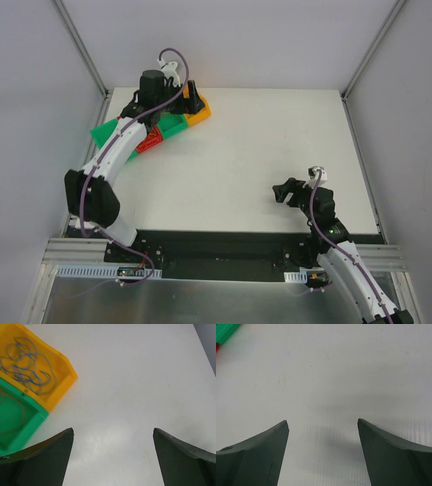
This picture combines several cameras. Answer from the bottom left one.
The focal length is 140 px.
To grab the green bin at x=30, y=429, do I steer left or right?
Left
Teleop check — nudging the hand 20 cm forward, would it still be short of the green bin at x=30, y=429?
No
